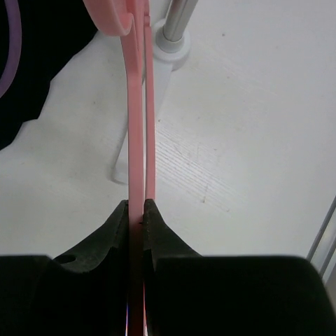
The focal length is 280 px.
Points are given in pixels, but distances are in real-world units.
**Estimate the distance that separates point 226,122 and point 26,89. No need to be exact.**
26 centimeters

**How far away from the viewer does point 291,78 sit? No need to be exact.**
41 centimeters

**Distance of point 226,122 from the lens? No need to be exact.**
39 centimeters

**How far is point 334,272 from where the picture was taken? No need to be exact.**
42 centimeters

